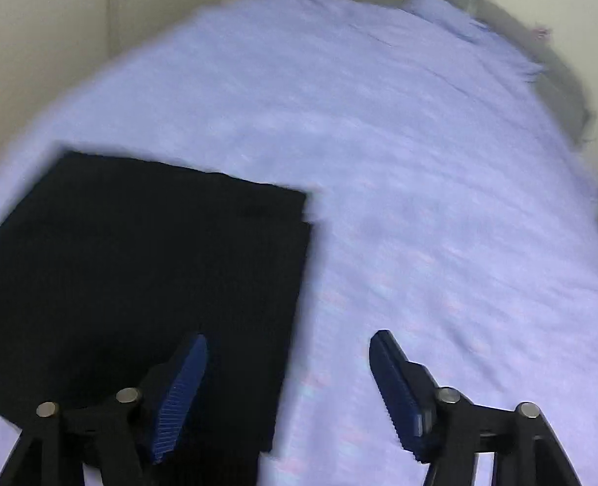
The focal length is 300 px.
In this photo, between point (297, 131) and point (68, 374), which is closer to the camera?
point (68, 374)

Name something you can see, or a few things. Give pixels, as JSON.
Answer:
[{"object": "pants", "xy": [147, 288]}]

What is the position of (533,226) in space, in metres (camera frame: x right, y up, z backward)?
(0.487, 0.039, -0.484)

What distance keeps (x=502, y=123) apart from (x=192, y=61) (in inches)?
35.83

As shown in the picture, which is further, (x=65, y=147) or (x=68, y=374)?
(x=65, y=147)

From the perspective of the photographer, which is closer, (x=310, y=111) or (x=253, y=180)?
(x=253, y=180)

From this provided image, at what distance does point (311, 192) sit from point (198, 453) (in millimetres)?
287

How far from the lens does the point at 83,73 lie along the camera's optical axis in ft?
2.71

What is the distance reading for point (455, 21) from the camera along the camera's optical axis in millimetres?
925

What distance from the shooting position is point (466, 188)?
0.45 metres

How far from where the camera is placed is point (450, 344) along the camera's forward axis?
29.3 centimetres

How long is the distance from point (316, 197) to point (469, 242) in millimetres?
235

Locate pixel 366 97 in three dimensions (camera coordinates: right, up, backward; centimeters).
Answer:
(12.7, 27.3, -51.0)

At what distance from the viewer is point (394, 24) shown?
82.5 cm

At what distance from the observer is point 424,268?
0.34 m

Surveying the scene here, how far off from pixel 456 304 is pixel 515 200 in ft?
1.18

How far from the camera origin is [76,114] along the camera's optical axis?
31.3cm

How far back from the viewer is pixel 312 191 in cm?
34.4
